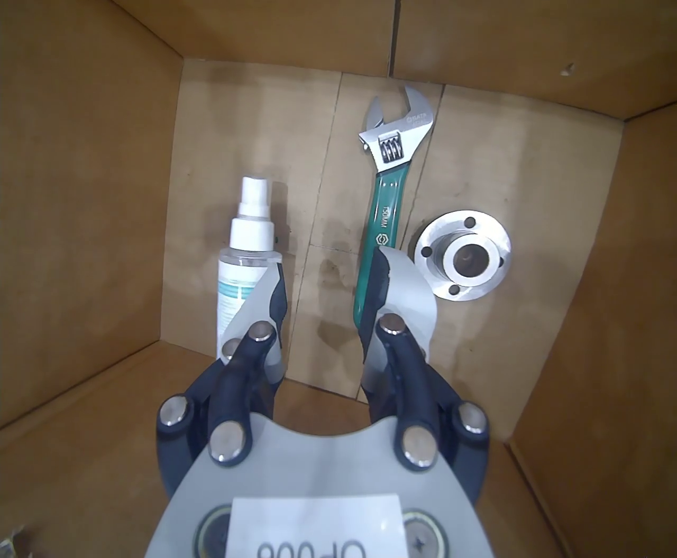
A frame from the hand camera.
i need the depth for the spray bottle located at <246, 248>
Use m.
Maybe 0.145 m.

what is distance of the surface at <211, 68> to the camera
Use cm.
I'd say 16.8 cm.

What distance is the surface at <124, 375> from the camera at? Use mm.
Around 169 mm.

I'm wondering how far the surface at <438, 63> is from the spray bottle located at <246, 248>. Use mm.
Straight line: 145 mm.

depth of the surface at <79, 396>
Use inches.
It's 5.7 in away.

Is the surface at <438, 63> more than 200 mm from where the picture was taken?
No.

